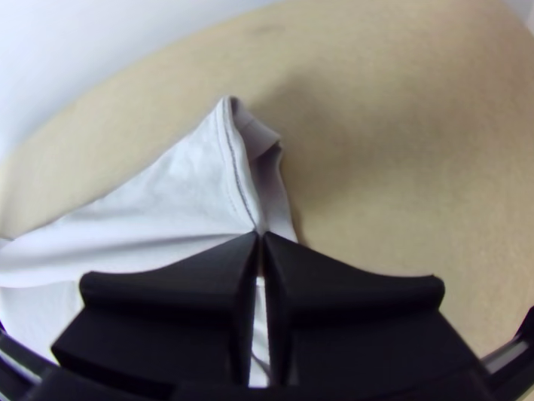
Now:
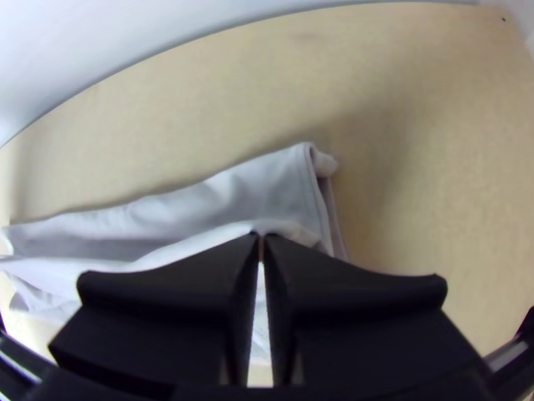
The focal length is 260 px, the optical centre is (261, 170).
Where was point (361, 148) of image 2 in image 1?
[329, 137]
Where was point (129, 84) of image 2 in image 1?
[99, 99]
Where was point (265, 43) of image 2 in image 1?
[224, 43]
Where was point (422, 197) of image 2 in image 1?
[420, 194]
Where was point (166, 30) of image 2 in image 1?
[138, 46]
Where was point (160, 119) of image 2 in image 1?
[118, 129]
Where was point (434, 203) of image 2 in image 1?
[438, 200]
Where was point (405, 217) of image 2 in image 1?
[397, 223]
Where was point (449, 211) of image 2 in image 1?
[460, 210]
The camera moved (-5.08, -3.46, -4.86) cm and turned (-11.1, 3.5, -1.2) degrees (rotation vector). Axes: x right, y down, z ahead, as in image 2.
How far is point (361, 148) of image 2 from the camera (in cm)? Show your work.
Same point in image 1: (329, 137)
Lens distortion: too large to triangulate
Depth by eye ≈ 21.2 cm
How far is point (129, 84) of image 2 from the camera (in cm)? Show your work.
Same point in image 1: (99, 99)
Lens distortion: too large to triangulate
Depth by eye ≈ 28.7 cm
